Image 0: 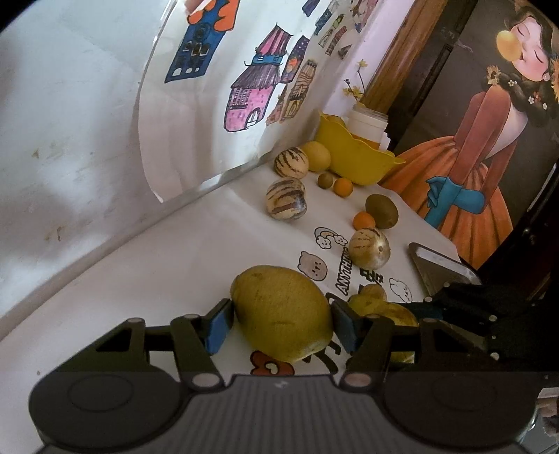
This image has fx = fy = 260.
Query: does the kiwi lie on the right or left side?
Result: right
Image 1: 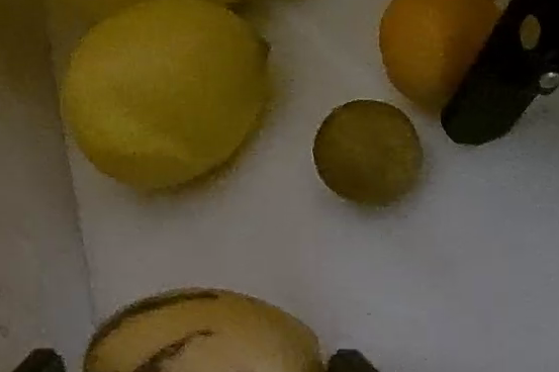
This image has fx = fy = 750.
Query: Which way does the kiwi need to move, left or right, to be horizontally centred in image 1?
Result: left
